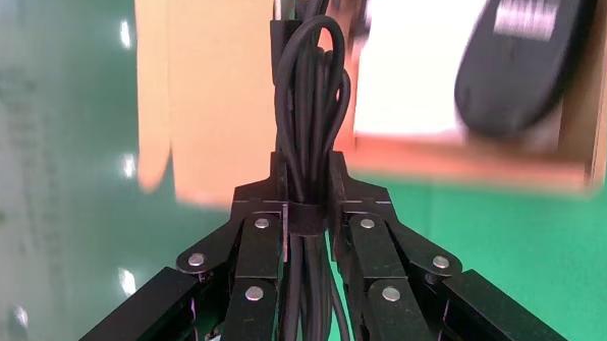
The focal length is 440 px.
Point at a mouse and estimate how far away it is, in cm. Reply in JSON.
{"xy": [517, 52], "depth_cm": 24.5}
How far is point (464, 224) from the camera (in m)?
0.30
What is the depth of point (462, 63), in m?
0.27
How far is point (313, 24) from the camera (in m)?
0.14
